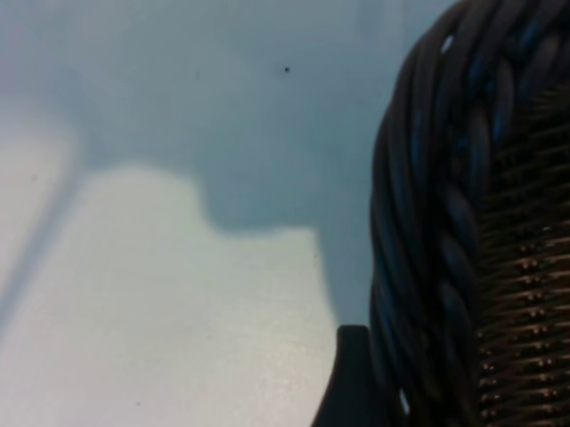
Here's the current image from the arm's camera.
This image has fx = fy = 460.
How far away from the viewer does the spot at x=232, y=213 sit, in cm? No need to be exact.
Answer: 16 centimeters
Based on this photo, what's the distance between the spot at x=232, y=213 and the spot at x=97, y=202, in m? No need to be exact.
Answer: 0.05 meters
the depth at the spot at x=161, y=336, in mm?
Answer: 165 millimeters
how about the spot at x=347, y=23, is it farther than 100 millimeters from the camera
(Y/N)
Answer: Y
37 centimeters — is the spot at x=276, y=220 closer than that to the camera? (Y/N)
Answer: Y
